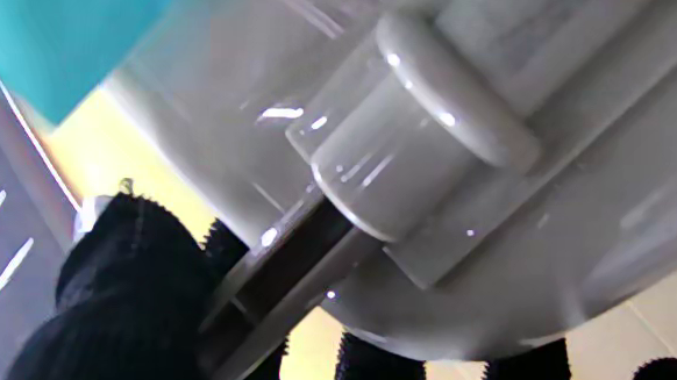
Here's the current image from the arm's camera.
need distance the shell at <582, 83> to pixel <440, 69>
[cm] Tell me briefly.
Between the shell at <582, 83> and pixel <440, 69>, the distance is 1.6 cm.

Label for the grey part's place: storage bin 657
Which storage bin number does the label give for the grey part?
The label gives storage bin 657.

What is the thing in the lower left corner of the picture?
Something covered in fuzzy black fabric

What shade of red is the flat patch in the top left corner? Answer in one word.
Teal

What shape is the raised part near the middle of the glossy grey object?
It is roughly cylindrical, with a rounded rim at one end.

